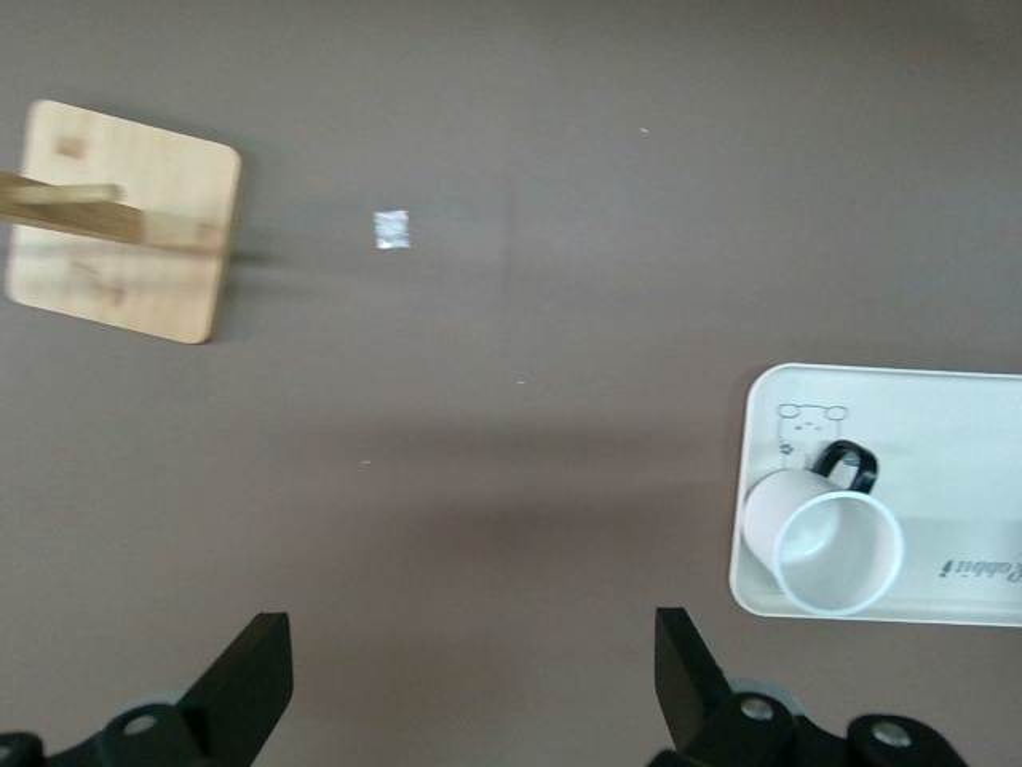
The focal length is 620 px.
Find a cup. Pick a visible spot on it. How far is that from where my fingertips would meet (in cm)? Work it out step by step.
Where the fingertips would meet: pixel (477, 624), depth ≈ 16.4 cm
Cup: pixel (824, 536), depth ≈ 51.7 cm
Ahead = object depth - fingertip depth = 51.7 - 16.4 = 35.3 cm
Right of the fingertips ≈ 27.0 cm
Down from the fingertips ≈ 6.0 cm
Total distance = √(ahead² + right² + down²) = √(35.3² + 27.0² + 6.0²) = 44.8 cm
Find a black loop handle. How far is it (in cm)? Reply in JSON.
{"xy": [835, 451], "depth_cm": 49.4}
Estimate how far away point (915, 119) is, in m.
0.50
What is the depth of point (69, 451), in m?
0.52
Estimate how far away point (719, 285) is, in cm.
51.1
